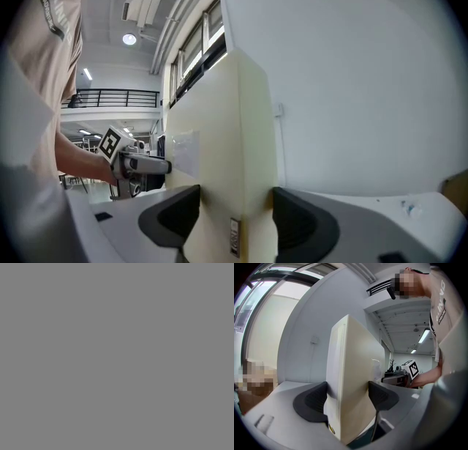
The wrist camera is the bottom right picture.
How far away from the viewer does the point at (321,356) sit?
A. 385.0cm
B. 210.0cm
C. 62.5cm
D. 114.6cm
Answer: C
Depth reading at the box near (354,383)?
A. 4.5cm
B. 2.9cm
C. 6.9cm
D. 10.6cm
Answer: C
Work out how far the point at (368,329) is from the camera's viewpoint.
A. 86.3cm
B. 36.1cm
C. 55.8cm
D. 133.4cm
Answer: D
Depth-wise, the point at (322,315) or the point at (382,339): which comes first?
A. the point at (322,315)
B. the point at (382,339)
Answer: A
Is the point at (384,322) nearer to the camera than the point at (328,331), or the other way round?
A. the point at (384,322)
B. the point at (328,331)
Answer: B
Let me know whether the point at (330,382) is farther from the camera than 15cm.
A. No
B. Yes
Answer: A
Q: distance between the point at (321,356) and the box near (354,383)?
A. 66.6cm
B. 21.1cm
C. 118.4cm
D. 37.4cm
Answer: A
